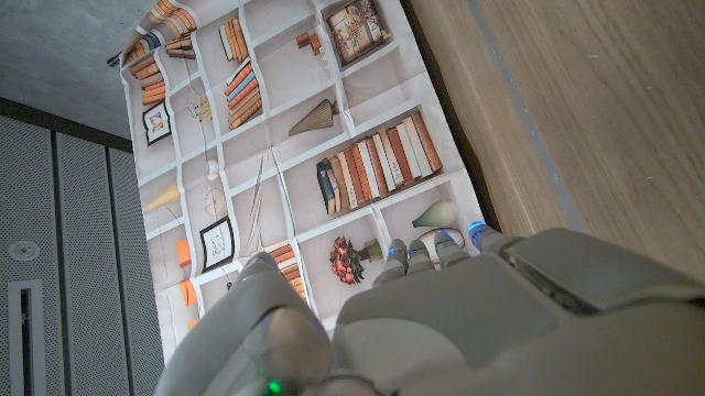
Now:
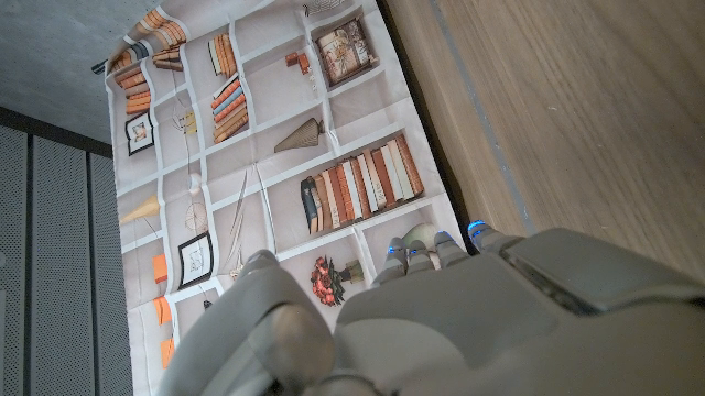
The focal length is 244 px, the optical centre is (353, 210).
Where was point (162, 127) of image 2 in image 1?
[178, 116]
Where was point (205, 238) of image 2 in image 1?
[225, 222]
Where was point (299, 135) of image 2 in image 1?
[313, 118]
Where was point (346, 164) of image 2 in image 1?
[361, 144]
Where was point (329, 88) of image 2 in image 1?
[342, 68]
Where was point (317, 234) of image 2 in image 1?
[335, 215]
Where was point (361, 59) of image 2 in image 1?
[374, 36]
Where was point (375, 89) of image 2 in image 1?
[389, 66]
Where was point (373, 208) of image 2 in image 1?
[391, 187]
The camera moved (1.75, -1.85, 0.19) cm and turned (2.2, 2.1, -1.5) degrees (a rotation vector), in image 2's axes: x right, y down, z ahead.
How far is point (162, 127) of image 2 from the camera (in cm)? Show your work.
In image 1: (178, 116)
Lens distortion: small, but non-square pixels can throw off triangulation
Depth by eye ≈ 69.4 cm
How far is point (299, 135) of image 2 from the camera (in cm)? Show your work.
In image 1: (313, 118)
Lens distortion: small, but non-square pixels can throw off triangulation
Depth by eye ≈ 58.6 cm
